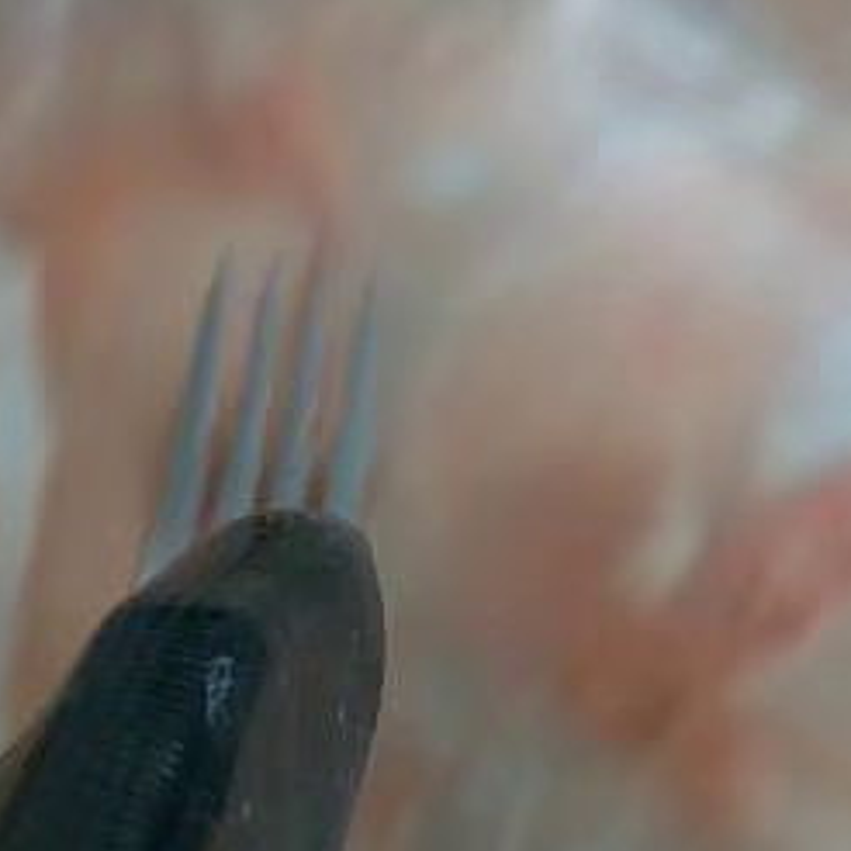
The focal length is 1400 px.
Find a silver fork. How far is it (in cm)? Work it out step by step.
Pixel: (295, 472)
Edge pixels: (180, 406), (372, 452)
Apparent size = √((372 − 180)² + (452 − 406)²) = 197 px
Actual size ≈ 2.6 cm
Depth = focal length × actual size ÷ apparent size = 1400 × 2.6 ÷ 197 = 18.5 cm
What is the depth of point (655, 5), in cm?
22.9
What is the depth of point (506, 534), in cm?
17.1
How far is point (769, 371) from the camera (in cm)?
18.7
